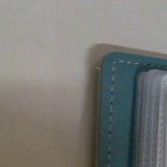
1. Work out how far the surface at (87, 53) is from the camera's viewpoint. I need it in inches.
The surface at (87, 53) sits about 3.9 inches away.
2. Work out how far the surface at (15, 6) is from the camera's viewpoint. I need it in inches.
The surface at (15, 6) sits about 3.6 inches away.
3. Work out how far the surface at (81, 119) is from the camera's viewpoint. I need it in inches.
The surface at (81, 119) sits about 3.8 inches away.
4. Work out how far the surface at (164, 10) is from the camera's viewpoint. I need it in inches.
The surface at (164, 10) sits about 4.6 inches away.
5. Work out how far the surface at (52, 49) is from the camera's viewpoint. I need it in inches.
The surface at (52, 49) sits about 3.7 inches away.
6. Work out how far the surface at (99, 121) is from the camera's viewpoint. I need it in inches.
The surface at (99, 121) sits about 3.8 inches away.
